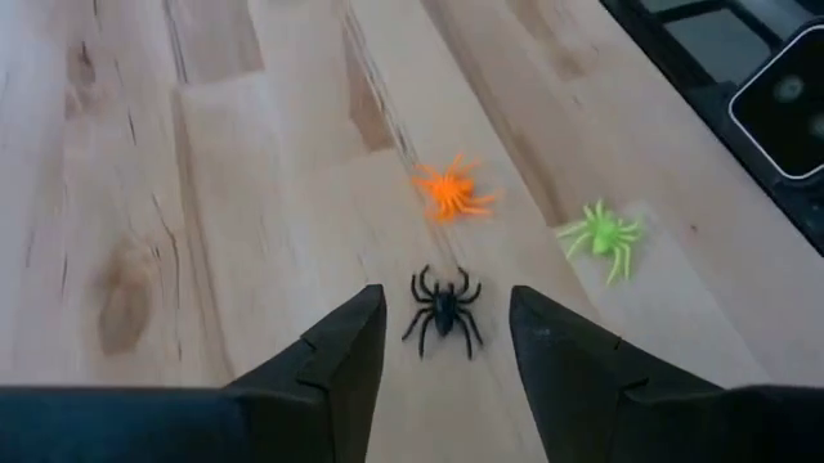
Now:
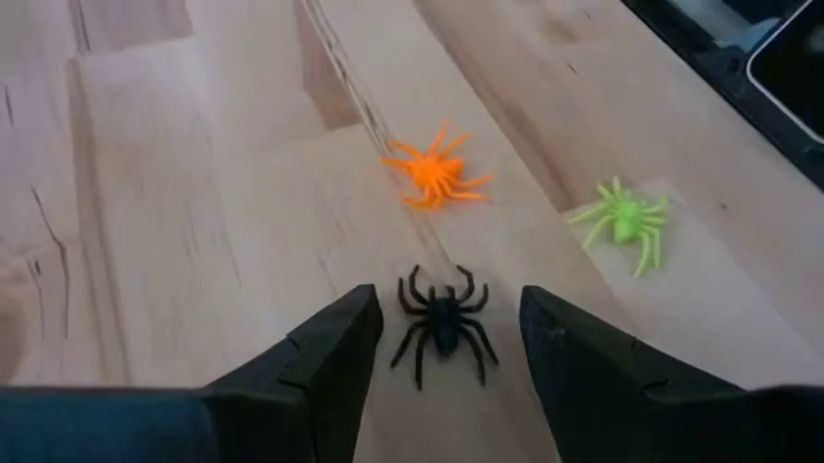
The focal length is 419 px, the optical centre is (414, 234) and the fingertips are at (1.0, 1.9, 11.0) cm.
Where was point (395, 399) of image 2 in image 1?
[405, 366]
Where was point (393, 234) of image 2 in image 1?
[413, 240]
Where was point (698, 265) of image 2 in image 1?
[662, 276]
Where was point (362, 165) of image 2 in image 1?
[393, 182]
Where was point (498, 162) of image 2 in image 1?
[503, 183]
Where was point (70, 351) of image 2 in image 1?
[181, 319]
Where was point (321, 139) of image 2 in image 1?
[361, 160]
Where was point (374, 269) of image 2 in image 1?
[398, 266]
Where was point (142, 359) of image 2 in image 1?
[231, 328]
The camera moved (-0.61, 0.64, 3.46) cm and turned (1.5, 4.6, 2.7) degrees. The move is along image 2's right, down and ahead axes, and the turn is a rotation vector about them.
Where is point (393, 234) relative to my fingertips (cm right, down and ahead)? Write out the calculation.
Same point in image 1: (413, 240)
Lens distortion: small
Without the rotation = (413, 240) rotated by (-1.5, -4.6, -2.7) degrees = (380, 252)
Shift in y = 252 - 234 = 18 px
Pixels from centre = 252 - 234 = 18 px
Depth = (focal length · move down - pixels from centre · move ahead) / shift = (419 · 0.64 - 18 · 3.46) / 18 = (268.16 - 62.28) / 18 = 205.88 / 18 = 11.4 cm
Right of the camera = (x - centre x) · depth / focal length = (393 - 414) · 11.4 / 419 = -0.6 cm
Down from the camera = (y - centre y) · depth / focal length = (234 - 234) · 11.4 / 419 = 0.0 cm
From the fingertips = (right, down, depth) - fingertips = (-0.6, 0.0, 11.4) - (1.0, 1.9, 11.0) = (-1.6, -1.9, 0.4) cm
Is that point where the fingertips would close? maybe
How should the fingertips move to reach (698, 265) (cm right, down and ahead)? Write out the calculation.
Same point in image 1: (662, 276)
Lens distortion: small
Without the rotation = (662, 276) rotated by (-1.5, -4.6, -2.7) degrees = (621, 275)
Shift in x = 621 - 698 = -77 px
Pixels from centre = 621 - 414 = 207 px
Depth = (focal length · move right - pixels from centre · move ahead) / shift = (419 · (-0.61) - 207 · 3.46) / (-77) = (-255.59 - 716.22) / (-77) = -971.81 / (-77) = 12.6 cm
Right of the camera ≈ 8.7 cm
Down from the camera ≈ 0.9 cm
From the fingertips = (right, down, depth) - fingertips = (8.7, 0.9, 12.6) - (1.0, 1.9, 11.0) = (7.7, -1.0, 1.6) cm
Is that point where the fingertips would close? no
